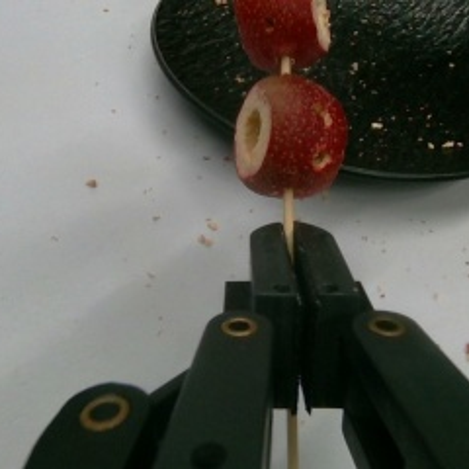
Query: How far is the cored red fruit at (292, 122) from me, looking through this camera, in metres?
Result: 0.09 metres from the camera.
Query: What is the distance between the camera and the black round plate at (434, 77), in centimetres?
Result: 23 centimetres.
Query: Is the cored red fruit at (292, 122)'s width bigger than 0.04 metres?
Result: no
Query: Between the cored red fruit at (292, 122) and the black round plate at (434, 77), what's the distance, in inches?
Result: Straight line: 7 inches.
